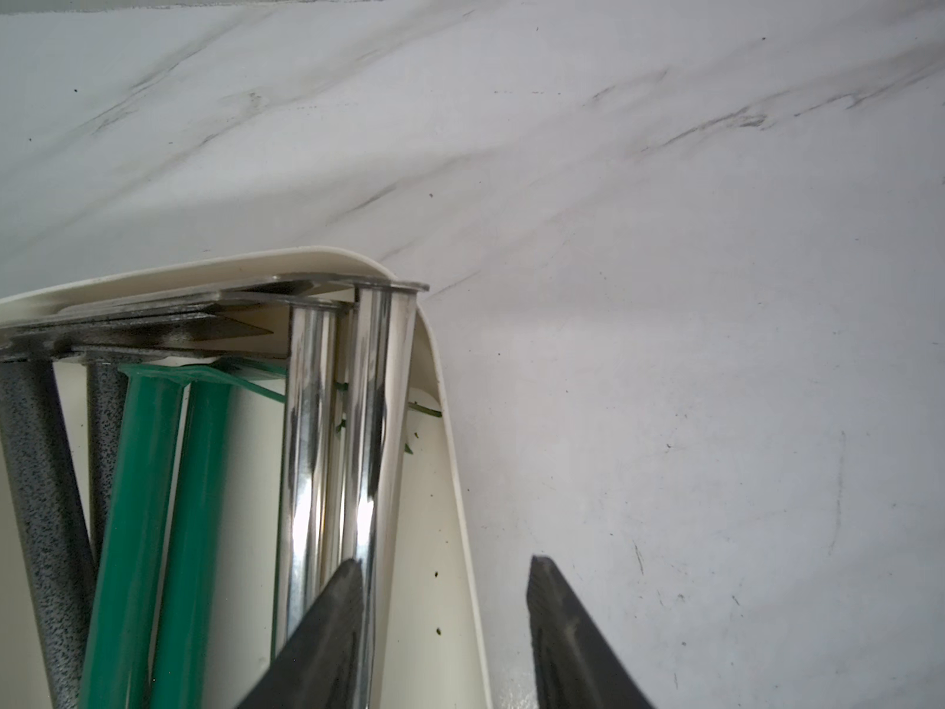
Looking at the image, is the spot at (374, 429) situated on the gripper's left or right? Left
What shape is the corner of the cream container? Rounded
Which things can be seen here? A cream bin, shiny silver rod-like parts, green ones, dark speckled ones, two dark gripper fingers and a marble-patterned surface.
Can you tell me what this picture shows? A gripper's dark fingers reach in beside a cream bin holding shiny metal, green and dark speckled rod-like parts, set on a white marble-patterned surface.
From the camera, how far is the spot at (374, 429)? 14.8 cm
